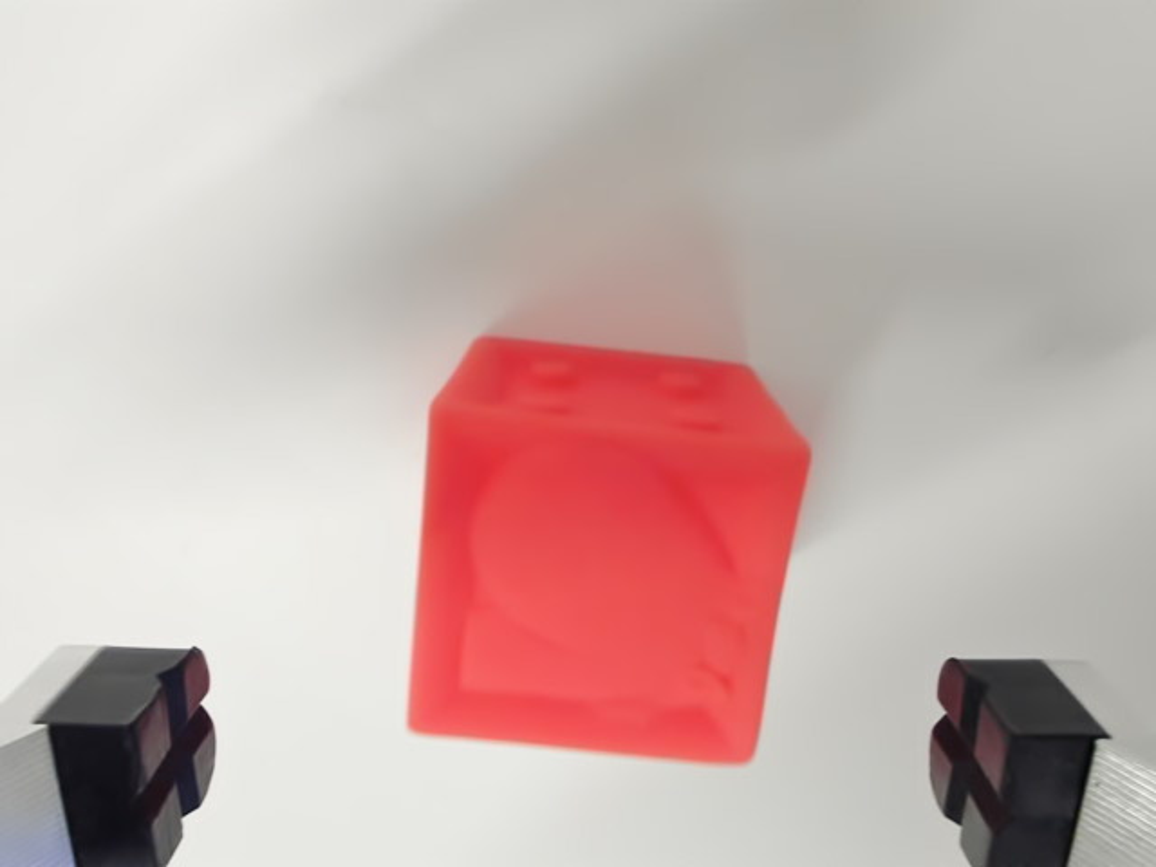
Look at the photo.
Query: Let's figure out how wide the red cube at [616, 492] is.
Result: About 5.3 centimetres across.
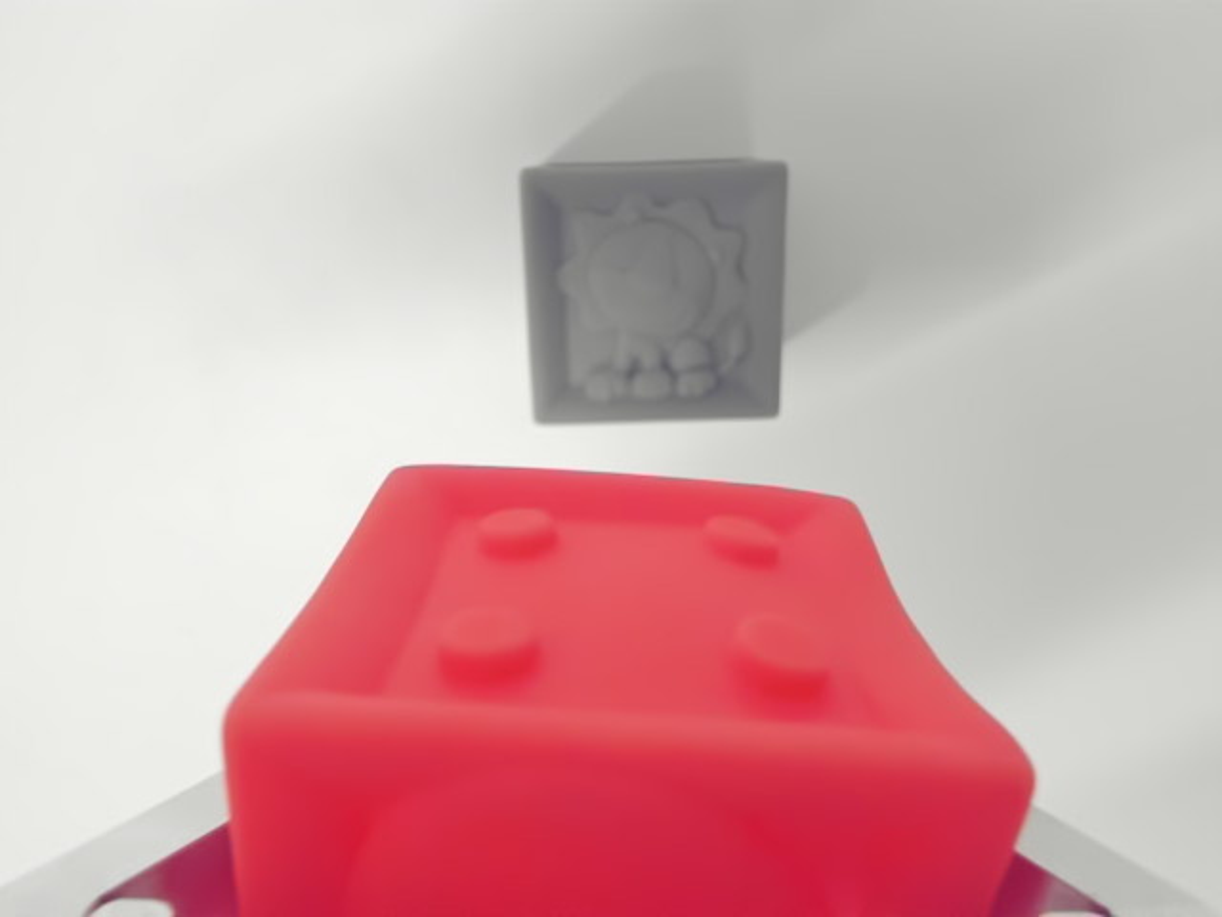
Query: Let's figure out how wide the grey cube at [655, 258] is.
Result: About 5.3 centimetres across.
